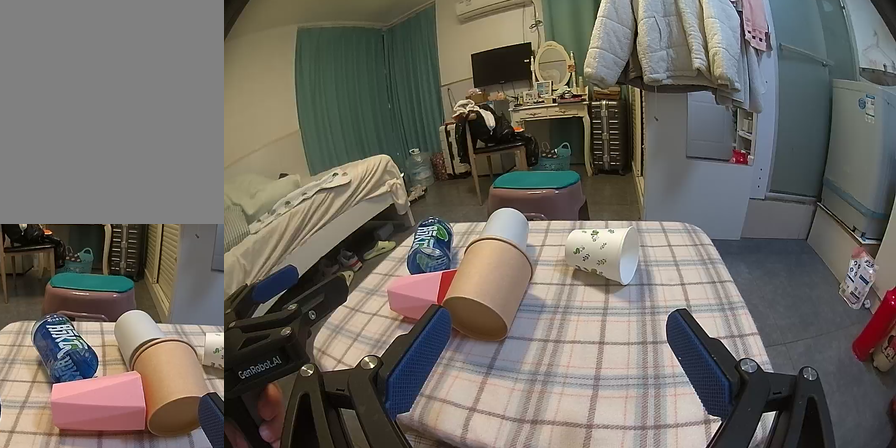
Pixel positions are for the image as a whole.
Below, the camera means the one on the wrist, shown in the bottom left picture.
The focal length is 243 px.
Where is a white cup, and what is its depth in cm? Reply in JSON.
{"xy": [135, 335], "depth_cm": 33.3}
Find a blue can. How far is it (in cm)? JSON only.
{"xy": [65, 349], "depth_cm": 29.5}
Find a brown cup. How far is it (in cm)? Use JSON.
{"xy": [171, 394], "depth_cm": 22.3}
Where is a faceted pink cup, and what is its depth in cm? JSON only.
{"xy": [100, 408], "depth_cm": 23.4}
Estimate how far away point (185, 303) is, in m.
1.342
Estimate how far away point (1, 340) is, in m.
0.423
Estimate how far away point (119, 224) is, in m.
2.218
